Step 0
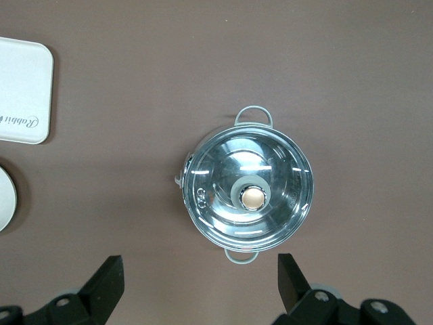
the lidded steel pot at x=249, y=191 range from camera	433 mm
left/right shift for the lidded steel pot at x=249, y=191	65 mm to the right
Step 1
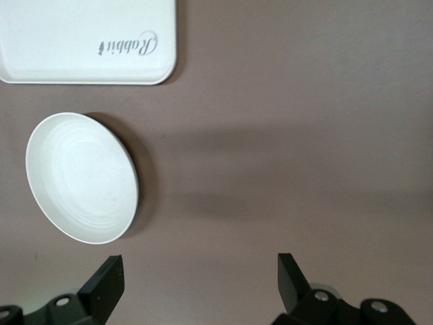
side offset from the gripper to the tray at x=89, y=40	156 mm to the left
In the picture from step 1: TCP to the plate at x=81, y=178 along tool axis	239 mm
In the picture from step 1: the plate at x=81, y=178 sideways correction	196 mm to the left
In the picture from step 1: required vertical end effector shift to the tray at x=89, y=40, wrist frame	198 mm up
